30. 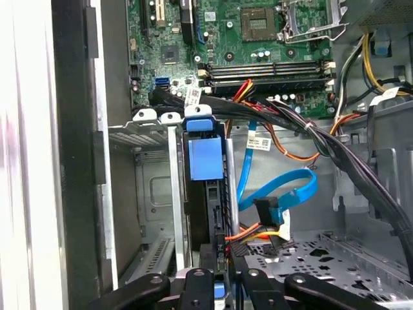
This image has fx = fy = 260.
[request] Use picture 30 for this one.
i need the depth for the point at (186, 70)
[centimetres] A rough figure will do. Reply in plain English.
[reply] It's roughly 31 centimeters from the lens.
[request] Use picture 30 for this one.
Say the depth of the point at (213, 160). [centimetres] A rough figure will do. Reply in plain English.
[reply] The camera is 17 centimeters from the point at (213, 160).
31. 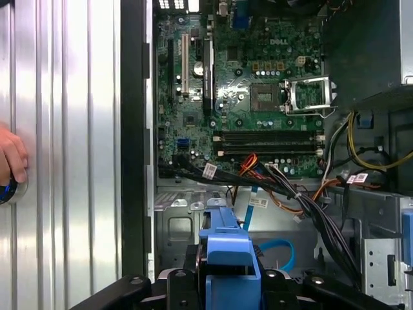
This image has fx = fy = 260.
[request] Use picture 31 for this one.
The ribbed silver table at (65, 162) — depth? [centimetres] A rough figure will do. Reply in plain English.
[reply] The camera is 40 centimeters from the ribbed silver table at (65, 162).
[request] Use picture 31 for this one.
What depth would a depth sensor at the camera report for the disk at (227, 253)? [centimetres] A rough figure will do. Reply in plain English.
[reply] Roughly 11 centimeters from the viewpoint.
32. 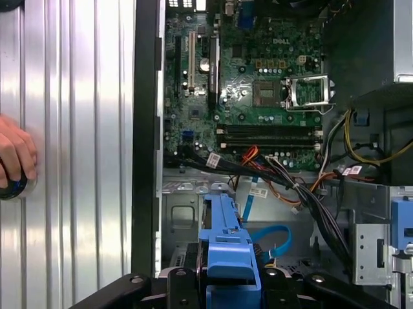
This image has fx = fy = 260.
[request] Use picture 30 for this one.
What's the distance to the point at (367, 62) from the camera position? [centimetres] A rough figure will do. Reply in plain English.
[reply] Roughly 29 centimeters from the viewpoint.
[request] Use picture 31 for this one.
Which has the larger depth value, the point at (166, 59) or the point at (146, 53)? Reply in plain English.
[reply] The point at (166, 59), I'd say.
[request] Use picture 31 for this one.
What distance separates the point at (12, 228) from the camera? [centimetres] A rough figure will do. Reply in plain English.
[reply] Its depth is about 39 centimeters.
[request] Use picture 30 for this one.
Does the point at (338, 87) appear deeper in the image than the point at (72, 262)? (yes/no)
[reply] yes
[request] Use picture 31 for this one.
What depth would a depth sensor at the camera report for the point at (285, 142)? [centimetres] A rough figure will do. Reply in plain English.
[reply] Maybe 37 centimeters.
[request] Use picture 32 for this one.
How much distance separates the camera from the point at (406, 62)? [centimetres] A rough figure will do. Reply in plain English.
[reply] I'd say 26 centimeters.
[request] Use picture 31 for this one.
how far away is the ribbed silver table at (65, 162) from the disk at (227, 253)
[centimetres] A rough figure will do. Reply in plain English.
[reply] Around 37 centimeters, point to point.
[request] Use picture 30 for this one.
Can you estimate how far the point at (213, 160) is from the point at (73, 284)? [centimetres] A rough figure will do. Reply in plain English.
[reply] roughly 11 centimeters
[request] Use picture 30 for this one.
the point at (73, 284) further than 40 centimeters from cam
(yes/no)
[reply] no
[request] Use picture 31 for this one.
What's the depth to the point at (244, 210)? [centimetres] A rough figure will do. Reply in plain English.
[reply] 37 centimeters.
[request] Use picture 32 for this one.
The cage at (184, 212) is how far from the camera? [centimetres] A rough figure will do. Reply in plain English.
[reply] Looks like 41 centimeters.
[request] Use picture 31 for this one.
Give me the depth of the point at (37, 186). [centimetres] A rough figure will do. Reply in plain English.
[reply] It's 39 centimeters away.
